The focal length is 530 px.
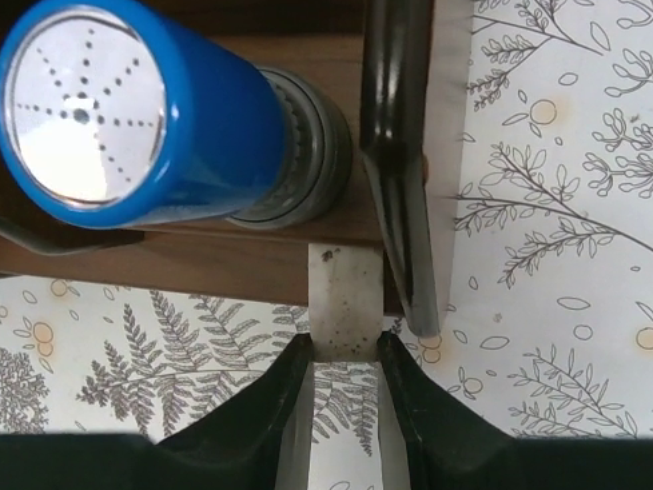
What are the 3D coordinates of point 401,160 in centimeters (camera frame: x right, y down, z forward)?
(1.1, -1.2, 7.4)

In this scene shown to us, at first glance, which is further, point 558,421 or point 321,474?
point 321,474

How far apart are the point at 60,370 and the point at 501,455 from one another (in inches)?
10.11

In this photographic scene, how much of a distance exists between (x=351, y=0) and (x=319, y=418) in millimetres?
160

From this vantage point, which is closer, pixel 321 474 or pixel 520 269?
pixel 520 269

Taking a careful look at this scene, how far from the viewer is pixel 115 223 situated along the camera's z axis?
6.5 centimetres

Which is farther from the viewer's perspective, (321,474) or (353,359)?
(321,474)

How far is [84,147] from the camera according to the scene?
0.206ft

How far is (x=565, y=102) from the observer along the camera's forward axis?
0.186 meters

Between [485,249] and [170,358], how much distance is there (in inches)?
5.64

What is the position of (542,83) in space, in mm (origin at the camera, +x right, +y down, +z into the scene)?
(78, -58, 188)

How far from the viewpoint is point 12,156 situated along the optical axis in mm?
66

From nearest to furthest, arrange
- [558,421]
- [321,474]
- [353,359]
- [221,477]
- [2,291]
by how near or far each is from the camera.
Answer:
[221,477] < [353,359] < [558,421] < [321,474] < [2,291]

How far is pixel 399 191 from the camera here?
79 millimetres

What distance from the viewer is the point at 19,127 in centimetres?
6.5

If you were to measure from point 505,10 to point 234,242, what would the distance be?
0.128 meters

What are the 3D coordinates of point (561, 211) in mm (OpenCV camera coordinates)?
(85, -12, 187)

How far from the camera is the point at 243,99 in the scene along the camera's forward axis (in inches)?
2.81

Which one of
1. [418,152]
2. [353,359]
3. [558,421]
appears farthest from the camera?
[558,421]

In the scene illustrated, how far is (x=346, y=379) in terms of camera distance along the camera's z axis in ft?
0.693

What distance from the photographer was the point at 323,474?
21.5 cm

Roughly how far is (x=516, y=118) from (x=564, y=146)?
0.020 m
